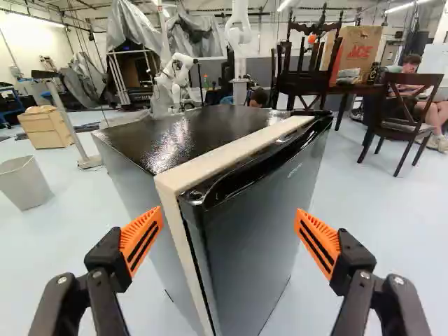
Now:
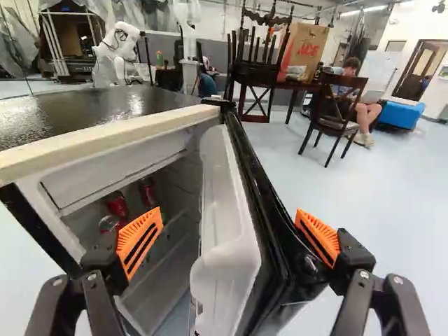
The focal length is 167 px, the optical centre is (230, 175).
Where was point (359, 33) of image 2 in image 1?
[413, 28]
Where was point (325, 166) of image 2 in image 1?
[394, 175]
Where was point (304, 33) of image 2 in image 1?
[355, 36]
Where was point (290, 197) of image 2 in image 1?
[357, 211]
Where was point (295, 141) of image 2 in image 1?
[351, 148]
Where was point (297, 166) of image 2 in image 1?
[356, 175]
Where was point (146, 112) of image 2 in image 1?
[256, 128]
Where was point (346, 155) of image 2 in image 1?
[418, 161]
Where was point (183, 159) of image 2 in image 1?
hidden
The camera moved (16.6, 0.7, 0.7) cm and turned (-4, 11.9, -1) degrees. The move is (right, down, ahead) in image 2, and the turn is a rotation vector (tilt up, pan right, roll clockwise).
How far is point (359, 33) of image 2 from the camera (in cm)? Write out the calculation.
Match in image 1: (413, 28)
Lens distortion: too large to triangulate
Depth by eye ≈ 299.1 cm
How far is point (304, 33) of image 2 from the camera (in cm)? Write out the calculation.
Match in image 1: (355, 36)
Lens distortion: too large to triangulate
Depth by eye ≈ 204.7 cm
